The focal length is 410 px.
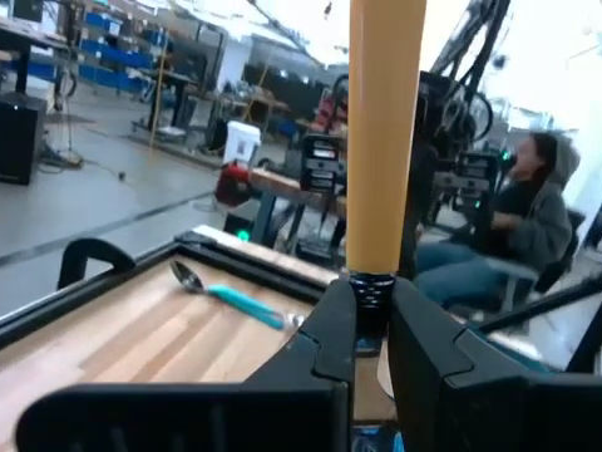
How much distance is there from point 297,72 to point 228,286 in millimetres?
4840

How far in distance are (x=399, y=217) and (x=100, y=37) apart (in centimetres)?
611.3

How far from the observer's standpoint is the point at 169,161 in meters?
5.127

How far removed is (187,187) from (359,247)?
4.384 metres

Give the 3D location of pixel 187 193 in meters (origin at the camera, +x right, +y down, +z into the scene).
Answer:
(-1.115, -0.315, 4.116)

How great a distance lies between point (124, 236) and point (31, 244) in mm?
536

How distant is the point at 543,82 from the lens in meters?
4.409

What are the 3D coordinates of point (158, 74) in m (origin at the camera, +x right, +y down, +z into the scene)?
(-1.769, -1.887, 5.212)

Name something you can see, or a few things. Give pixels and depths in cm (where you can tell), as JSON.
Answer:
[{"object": "teal-blue spoon", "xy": [228, 298], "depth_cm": 63.8}, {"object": "seated person", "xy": [534, 206]}, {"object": "orange-handled spoon", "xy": [385, 126], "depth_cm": 9.1}]

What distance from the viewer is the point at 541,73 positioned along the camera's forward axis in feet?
14.393

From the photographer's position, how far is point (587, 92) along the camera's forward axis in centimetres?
429.9

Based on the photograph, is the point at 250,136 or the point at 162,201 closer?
the point at 162,201

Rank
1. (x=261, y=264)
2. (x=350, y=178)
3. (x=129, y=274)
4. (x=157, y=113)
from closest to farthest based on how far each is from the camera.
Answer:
1. (x=350, y=178)
2. (x=129, y=274)
3. (x=261, y=264)
4. (x=157, y=113)

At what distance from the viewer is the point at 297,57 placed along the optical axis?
199.09 inches

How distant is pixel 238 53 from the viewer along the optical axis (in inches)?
202.40

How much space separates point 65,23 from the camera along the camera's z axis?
180.45 inches

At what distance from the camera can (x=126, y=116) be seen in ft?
17.944

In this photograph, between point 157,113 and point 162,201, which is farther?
point 157,113
